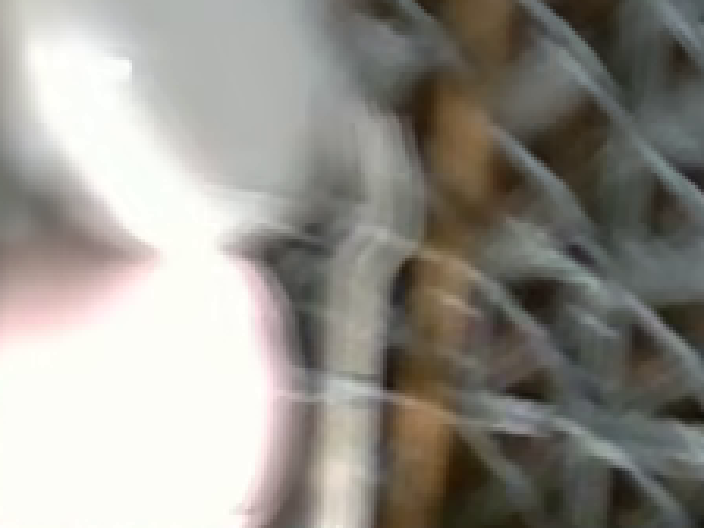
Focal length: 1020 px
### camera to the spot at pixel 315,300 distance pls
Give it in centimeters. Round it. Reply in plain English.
38 cm or so.

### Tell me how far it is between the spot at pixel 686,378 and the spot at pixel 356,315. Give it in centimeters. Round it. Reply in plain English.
Around 12 cm, point to point.

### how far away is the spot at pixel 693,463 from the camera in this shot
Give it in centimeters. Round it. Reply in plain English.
It's roughly 40 cm from the lens.

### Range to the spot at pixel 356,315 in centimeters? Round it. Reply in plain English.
About 39 cm.

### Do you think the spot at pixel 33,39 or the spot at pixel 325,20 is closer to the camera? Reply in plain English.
The spot at pixel 33,39 is in front.

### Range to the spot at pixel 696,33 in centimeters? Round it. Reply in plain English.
Close to 41 cm.

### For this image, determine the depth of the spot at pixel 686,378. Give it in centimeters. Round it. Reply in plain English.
Around 40 cm.

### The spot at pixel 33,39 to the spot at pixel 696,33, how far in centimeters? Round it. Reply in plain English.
Straight line: 25 cm.

